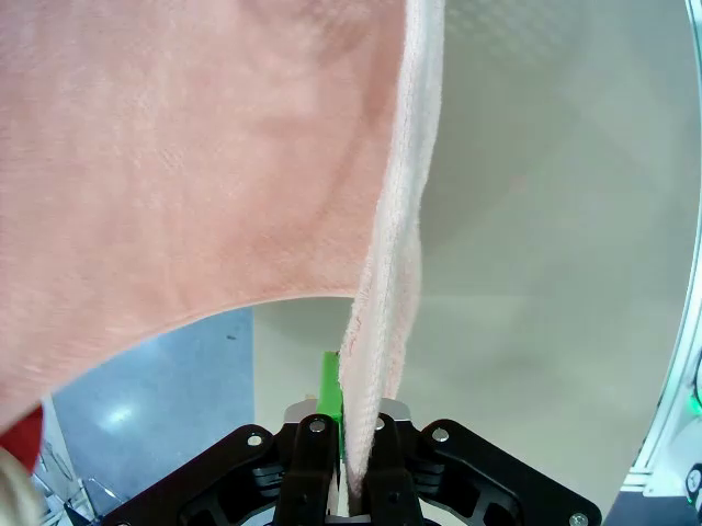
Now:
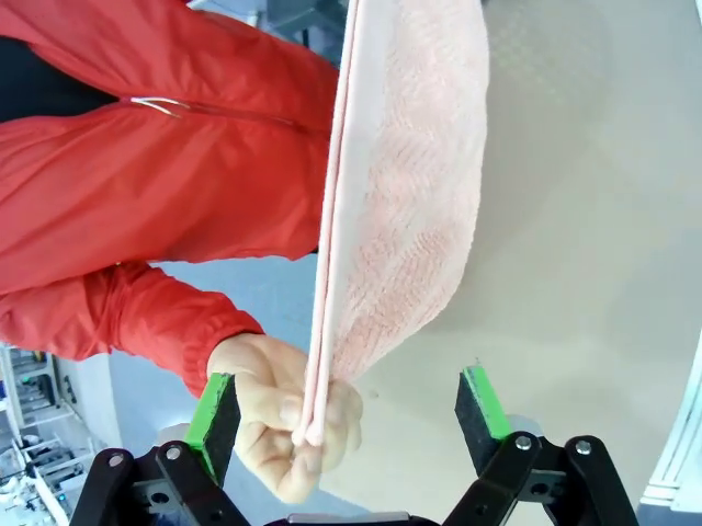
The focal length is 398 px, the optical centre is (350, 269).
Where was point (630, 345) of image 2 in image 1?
[605, 338]
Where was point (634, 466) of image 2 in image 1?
[609, 462]
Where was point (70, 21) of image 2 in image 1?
out of view
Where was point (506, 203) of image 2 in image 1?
[460, 177]
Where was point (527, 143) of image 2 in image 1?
[485, 106]
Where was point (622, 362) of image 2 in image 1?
[596, 356]
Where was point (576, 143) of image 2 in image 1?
[544, 107]
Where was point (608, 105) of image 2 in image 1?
[582, 66]
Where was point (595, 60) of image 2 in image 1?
[566, 15]
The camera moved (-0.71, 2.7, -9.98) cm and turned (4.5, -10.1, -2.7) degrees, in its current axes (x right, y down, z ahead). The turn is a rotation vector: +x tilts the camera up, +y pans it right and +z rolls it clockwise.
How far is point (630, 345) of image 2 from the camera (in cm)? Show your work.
Same point in image 1: (605, 338)
Lens distortion: too large to triangulate
Depth by eye ≈ 45.1 cm
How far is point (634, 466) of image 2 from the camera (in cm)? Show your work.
Same point in image 1: (609, 462)
Lens distortion: too large to triangulate
Depth by eye ≈ 44.3 cm
